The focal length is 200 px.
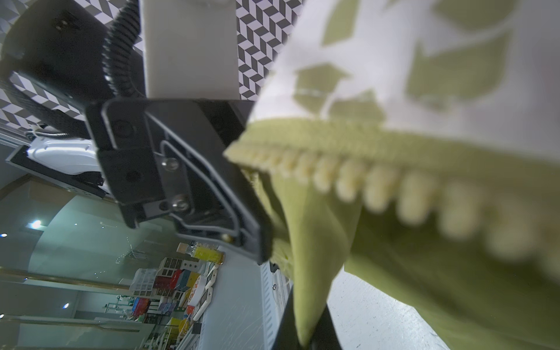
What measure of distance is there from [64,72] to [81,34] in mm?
26

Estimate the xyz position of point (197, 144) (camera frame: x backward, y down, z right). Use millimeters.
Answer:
(-81, -13, -40)

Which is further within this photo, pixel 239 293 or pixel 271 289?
pixel 239 293

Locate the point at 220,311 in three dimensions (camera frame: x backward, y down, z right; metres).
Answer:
(-0.523, 0.333, -0.197)

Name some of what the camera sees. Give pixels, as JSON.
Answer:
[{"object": "zipper teeth", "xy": [373, 185]}]

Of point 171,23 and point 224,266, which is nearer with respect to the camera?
point 171,23

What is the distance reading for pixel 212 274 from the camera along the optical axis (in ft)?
2.146

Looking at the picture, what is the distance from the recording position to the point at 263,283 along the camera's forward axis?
39.8cm

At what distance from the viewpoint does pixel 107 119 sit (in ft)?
0.300

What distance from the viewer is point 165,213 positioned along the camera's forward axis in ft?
0.415

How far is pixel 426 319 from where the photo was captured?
140 mm

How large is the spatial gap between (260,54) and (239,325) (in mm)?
625

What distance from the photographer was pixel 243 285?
0.468 meters

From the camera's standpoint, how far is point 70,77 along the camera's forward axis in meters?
0.126

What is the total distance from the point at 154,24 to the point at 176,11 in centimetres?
1.2

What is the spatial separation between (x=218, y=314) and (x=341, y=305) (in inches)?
17.43

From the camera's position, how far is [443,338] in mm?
146
